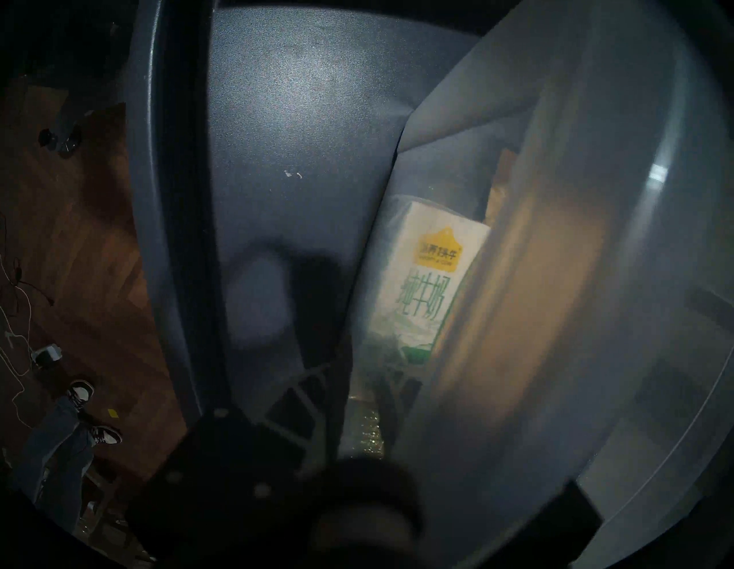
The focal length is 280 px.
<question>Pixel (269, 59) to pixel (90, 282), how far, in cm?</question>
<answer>115.4 cm</answer>
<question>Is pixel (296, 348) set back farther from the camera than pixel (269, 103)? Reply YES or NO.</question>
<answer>YES</answer>
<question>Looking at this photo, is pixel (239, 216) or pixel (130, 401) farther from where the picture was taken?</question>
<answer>Pixel (130, 401)</answer>
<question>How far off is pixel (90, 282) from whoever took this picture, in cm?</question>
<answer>82.8 cm</answer>
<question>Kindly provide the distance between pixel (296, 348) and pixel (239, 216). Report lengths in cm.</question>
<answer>9.9 cm</answer>
